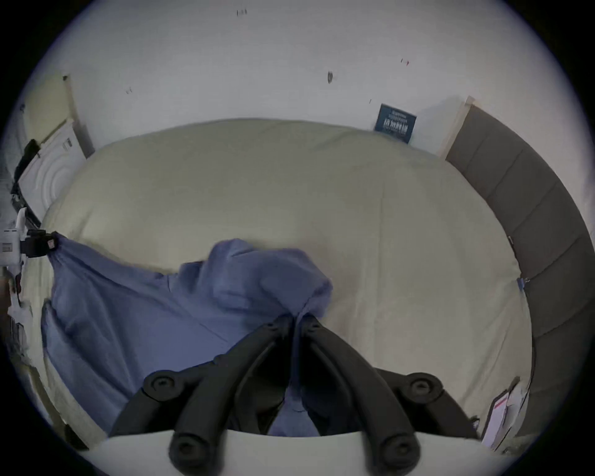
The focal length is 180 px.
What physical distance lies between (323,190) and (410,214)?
174 millimetres

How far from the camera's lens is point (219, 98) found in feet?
1.720

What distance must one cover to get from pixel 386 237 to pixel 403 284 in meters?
0.078

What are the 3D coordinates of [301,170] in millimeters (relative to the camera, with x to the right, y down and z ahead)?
(7, -139, 343)

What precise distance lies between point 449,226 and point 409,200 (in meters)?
0.107

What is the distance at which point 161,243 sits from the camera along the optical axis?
8.75 inches

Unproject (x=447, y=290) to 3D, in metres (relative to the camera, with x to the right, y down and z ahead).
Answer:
(0.235, 0.082, 0.202)

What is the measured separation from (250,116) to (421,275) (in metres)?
0.768

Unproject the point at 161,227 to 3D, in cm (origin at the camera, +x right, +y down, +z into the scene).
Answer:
(-22.8, -1.8, 23.8)

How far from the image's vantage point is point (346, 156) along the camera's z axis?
394 millimetres

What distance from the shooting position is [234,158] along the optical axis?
363mm

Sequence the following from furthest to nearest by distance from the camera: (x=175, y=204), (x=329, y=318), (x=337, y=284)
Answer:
(x=175, y=204), (x=337, y=284), (x=329, y=318)

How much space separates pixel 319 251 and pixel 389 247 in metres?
0.111

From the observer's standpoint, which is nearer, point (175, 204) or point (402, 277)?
point (402, 277)

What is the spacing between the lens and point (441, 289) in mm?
204

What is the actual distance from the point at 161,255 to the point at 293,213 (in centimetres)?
21.5

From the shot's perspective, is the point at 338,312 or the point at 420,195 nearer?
the point at 338,312

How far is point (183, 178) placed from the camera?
316mm

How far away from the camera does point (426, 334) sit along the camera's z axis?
0.169 metres

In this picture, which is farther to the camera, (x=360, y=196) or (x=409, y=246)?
(x=360, y=196)

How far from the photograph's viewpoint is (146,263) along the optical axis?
199 mm

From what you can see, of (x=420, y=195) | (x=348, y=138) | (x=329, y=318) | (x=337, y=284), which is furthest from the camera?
(x=348, y=138)

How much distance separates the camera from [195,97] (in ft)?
1.654
